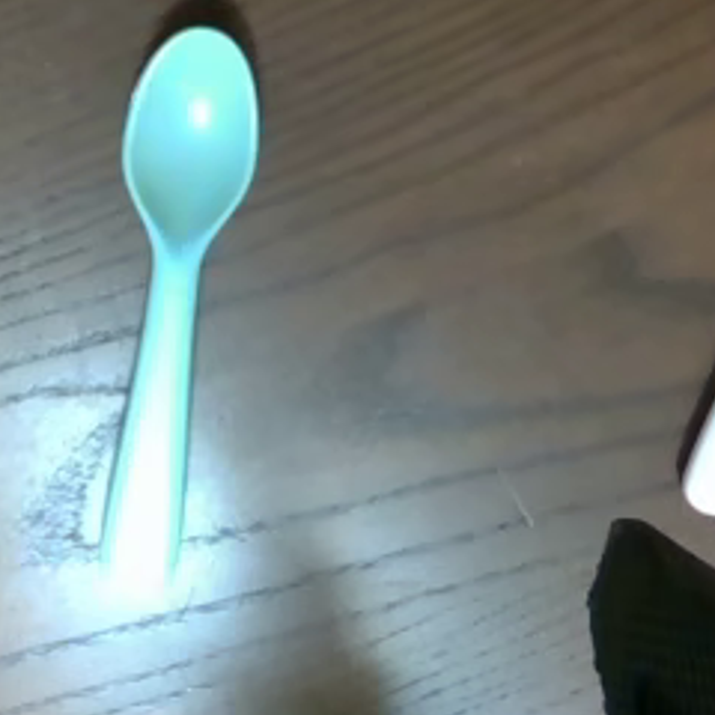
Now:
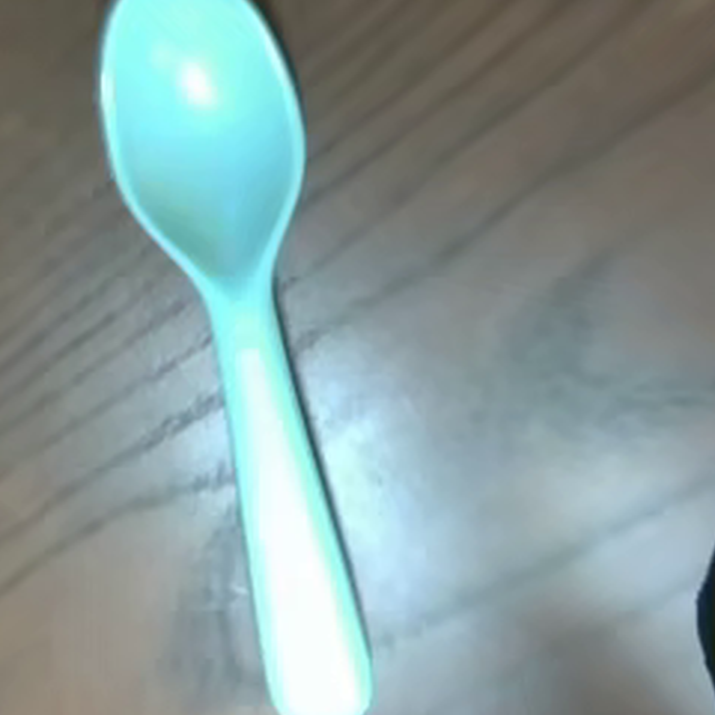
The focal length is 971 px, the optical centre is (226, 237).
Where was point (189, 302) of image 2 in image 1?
[138, 255]
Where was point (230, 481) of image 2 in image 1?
[123, 391]
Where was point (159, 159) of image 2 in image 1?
[155, 152]
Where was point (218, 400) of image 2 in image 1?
[135, 330]
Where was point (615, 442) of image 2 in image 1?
[390, 436]
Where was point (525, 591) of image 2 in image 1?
[300, 528]
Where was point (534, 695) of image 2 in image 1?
[284, 608]
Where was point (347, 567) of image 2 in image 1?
[184, 477]
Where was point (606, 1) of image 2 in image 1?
[467, 143]
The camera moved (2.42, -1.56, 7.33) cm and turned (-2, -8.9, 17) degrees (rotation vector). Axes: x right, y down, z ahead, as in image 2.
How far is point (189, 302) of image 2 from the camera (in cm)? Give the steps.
Match in image 1: (138, 255)
Lens distortion: small
Corrected for the turn = (138, 255) rotated by (2, 8.9, -17) degrees = (291, 224)
Shift in x = 291 − 189 = 102 px
Pixels from centre = 291 − 226 = 65 px
Depth = (focal length × move right − pixels from centre × move ahead) ÷ shift = (971 × 2.42 − 65 × 7.33) ÷ 102 = (2349.82 − 476.45) ÷ 102 = 1873.37 ÷ 102 = 18.4 cm
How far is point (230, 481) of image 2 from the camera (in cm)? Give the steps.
Match in image 1: (123, 391)
Lens distortion: small
Corrected for the turn = (123, 391) rotated by (2, 8.9, -17) degrees = (316, 358)
Shift in y = 358 − 481 = -123 px
Pixels from centre = 358 − 237 = 121 px
Depth = (focal length × move down − pixels from centre × move ahead) ÷ shift = (971 × (-1.56) − 121 × 7.33) ÷ (-123) = (-1514.76 − 886.93) ÷ (-123) = -2401.69 ÷ (-123) = 19.5 cm
